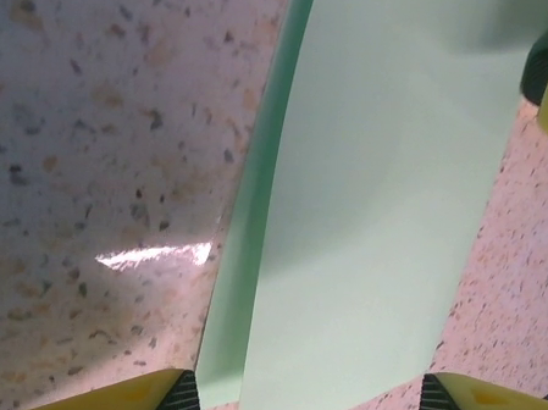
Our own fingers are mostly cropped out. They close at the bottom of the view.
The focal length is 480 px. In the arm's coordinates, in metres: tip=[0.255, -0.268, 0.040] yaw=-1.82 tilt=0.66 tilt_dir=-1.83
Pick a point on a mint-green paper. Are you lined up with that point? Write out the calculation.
Mint-green paper: pixel (426, 16)
Going straight down, the gripper lands at: (231, 313)
Offset right in the picture ≈ 0.058 m
Offset up in the picture ≈ 0.063 m
Picture right, in the arm's axes = (cos(yaw), sin(yaw)) = (cos(-1.82), sin(-1.82)) = (-0.247, -0.969)
Picture up, in the arm's axes = (-sin(yaw), cos(yaw)) = (0.969, -0.247)
Move = offset right × picture right + offset up × picture up = 0.058 × (-0.247, -0.969) + 0.063 × (0.969, -0.247) = (0.047, -0.072) m
Target = tip + move = (0.255, -0.268) + (0.047, -0.072) = (0.302, -0.340) m
Distance to move = √(0.047² + (-0.072)²) = 0.086 m
Lined up (within 0.02 m)? 0.086 ≥ 0.02, so no
